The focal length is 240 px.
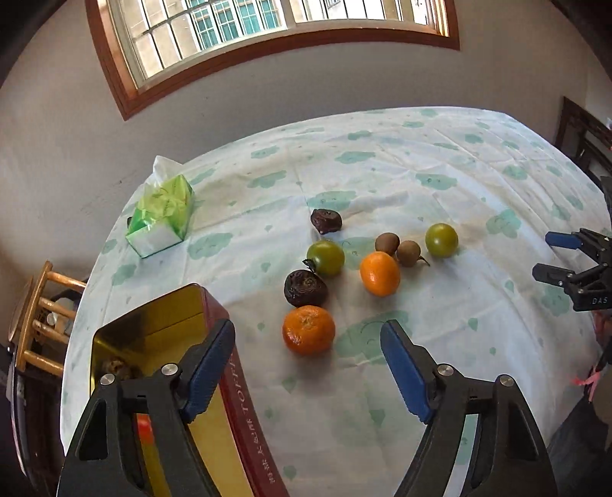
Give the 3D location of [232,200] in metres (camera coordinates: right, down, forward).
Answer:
(-0.122, -0.096, 0.362)

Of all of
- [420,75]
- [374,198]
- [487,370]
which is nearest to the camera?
[487,370]

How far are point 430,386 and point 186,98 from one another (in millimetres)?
1025

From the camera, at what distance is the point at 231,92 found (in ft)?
2.279

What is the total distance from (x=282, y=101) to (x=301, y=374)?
92.0 centimetres

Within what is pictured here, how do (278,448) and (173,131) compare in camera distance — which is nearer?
(278,448)

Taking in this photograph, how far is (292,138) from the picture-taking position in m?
0.476

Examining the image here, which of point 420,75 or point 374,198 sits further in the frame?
point 420,75

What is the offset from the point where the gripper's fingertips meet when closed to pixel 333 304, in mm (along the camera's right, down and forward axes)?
(24, 7, 85)

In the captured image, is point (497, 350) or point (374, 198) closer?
point (497, 350)

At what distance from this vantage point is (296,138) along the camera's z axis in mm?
472

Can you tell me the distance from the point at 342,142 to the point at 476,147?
0.290 m

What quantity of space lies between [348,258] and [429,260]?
0.286 feet

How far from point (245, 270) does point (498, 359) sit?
278 millimetres

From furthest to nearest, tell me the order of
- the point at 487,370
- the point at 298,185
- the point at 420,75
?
1. the point at 420,75
2. the point at 298,185
3. the point at 487,370

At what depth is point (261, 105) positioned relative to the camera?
2.495 ft

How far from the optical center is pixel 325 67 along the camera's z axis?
0.680 metres

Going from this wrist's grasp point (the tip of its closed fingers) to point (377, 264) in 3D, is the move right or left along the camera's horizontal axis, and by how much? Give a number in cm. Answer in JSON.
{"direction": "right", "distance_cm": 6.0}

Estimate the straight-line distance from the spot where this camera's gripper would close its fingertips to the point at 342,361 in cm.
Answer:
7.5

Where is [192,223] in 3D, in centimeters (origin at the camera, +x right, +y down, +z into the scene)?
(-18.5, -5.9, 34.6)

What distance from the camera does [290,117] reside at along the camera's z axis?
81.5 cm

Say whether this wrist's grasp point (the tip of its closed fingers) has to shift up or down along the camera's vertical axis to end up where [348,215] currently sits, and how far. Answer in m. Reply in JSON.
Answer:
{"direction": "up", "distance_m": 0.090}

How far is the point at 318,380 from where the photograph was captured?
0.567 feet

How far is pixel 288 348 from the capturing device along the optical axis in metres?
0.195

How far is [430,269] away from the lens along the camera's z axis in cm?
21.5

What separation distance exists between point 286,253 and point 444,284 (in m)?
0.173

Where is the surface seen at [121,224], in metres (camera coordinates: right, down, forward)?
(-0.447, -0.084, 0.430)
